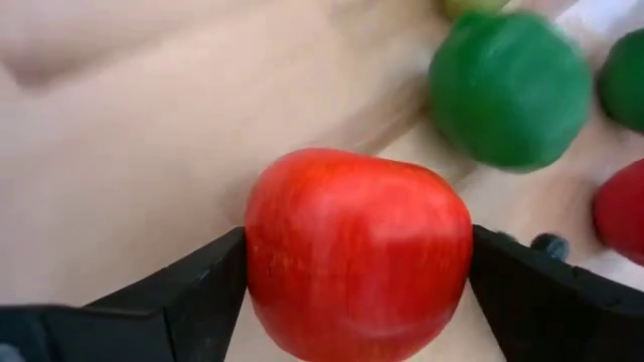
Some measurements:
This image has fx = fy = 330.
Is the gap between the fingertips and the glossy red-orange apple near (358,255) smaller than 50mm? Yes.
